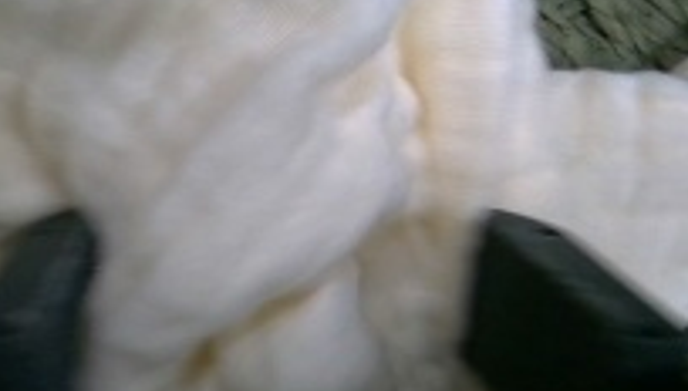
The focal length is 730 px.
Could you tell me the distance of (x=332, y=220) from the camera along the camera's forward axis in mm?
94

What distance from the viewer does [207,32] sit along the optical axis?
0.303 ft

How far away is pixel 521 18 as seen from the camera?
0.329ft

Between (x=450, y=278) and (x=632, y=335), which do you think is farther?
(x=450, y=278)

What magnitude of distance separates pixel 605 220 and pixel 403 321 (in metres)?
0.029

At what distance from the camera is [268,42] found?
0.303 ft

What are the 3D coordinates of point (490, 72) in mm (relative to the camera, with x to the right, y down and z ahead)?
(18, -16, 99)

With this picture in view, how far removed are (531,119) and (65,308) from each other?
63 millimetres

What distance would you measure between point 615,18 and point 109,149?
0.277ft

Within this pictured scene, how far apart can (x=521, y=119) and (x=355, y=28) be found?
0.98 inches

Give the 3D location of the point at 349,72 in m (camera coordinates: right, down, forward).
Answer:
(0.000, -0.016, 0.095)

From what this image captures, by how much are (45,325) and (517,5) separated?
2.79 inches

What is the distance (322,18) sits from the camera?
0.304 feet

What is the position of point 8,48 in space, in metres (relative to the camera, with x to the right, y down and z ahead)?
(-0.044, -0.019, 0.091)

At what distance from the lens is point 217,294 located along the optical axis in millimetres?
91

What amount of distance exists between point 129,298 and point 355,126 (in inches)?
1.42

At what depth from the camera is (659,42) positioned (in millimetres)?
128

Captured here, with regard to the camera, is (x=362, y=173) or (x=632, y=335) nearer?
(x=632, y=335)

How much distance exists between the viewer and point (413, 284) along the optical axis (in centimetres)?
10.1

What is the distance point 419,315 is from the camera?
10.0cm
